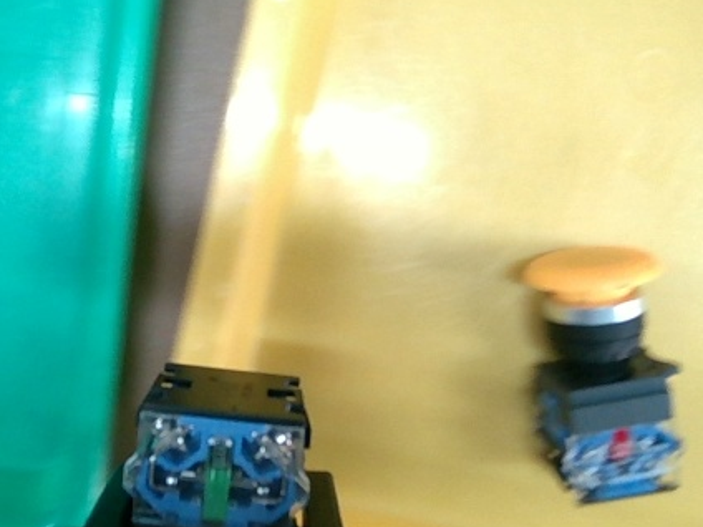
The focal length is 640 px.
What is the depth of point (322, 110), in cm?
21.5
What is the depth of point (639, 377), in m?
0.20
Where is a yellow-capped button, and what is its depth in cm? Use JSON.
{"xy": [576, 275], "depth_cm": 20.1}
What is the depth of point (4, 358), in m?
0.23
